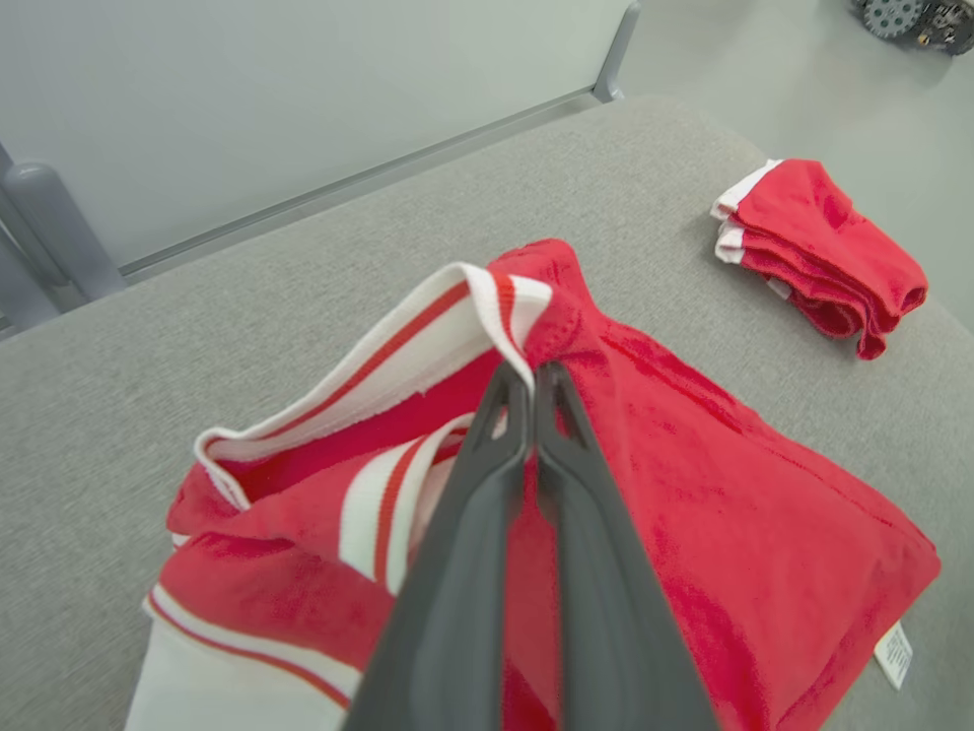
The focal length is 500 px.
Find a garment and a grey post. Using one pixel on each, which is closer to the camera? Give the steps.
Garment: pixel (795, 235), depth ≈ 34.5 cm
Grey post: pixel (607, 84), depth ≈ 100.5 cm
Depths: 34.5 < 100.5
Closer to the camera: garment
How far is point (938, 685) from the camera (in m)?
0.27
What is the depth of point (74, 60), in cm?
39.0
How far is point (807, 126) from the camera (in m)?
1.56
